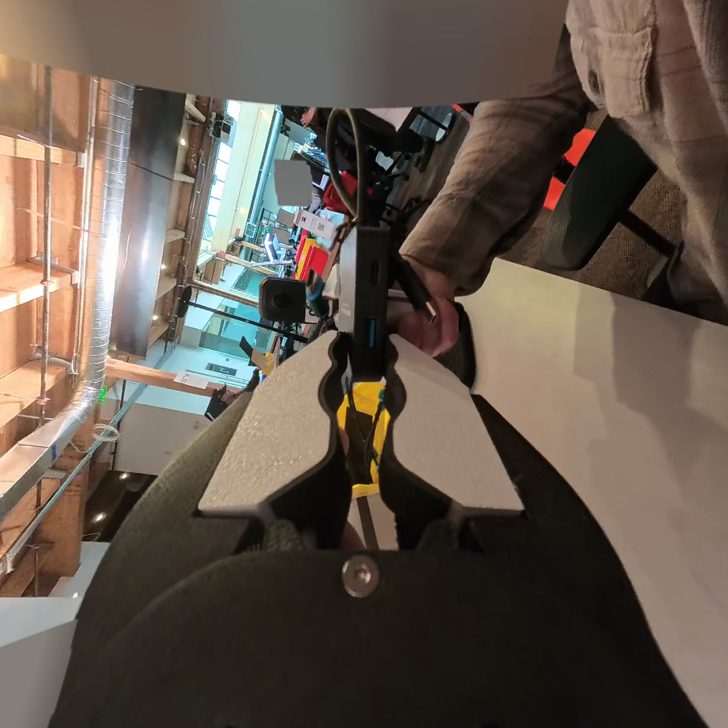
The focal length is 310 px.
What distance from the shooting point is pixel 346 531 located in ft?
1.430

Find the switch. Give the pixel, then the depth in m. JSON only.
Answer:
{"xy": [368, 299], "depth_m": 0.115}

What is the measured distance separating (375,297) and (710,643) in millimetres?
336

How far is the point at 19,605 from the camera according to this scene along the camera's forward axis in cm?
330.2

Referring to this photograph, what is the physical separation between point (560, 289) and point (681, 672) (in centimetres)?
36.3

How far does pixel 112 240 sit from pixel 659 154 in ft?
14.271

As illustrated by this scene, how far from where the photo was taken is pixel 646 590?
0.248 meters

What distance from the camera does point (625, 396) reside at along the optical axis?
29.6 centimetres

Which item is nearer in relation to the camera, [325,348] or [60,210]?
[325,348]

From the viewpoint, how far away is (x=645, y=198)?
3.372 ft

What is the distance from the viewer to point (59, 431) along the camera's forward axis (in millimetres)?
3372

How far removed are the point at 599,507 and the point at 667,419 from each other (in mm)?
100

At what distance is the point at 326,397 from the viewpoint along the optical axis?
9.4 cm

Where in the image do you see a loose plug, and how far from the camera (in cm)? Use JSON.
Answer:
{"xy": [423, 305], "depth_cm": 12.3}

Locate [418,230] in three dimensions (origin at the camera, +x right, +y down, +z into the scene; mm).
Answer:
(53, -130, 298)

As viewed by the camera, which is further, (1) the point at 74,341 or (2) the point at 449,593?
(1) the point at 74,341

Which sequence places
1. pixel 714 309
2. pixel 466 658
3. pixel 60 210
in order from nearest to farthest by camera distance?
pixel 466 658 < pixel 714 309 < pixel 60 210

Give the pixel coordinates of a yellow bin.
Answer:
(364, 417)

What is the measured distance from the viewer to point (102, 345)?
12.191ft

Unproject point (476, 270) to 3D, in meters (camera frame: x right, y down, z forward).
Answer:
(0.109, -0.091, 0.298)
